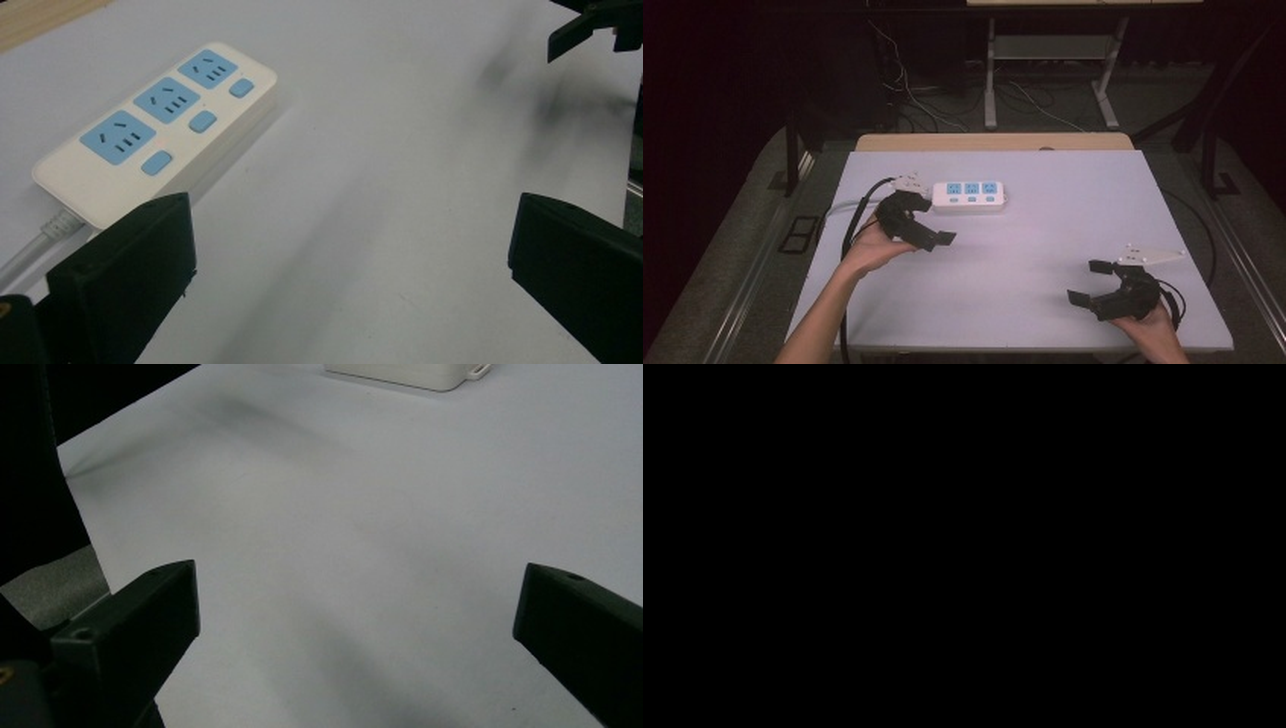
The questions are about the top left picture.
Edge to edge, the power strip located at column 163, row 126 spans 3 inches.
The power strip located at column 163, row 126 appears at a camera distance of 9 inches.
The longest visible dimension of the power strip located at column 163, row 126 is 6 inches.
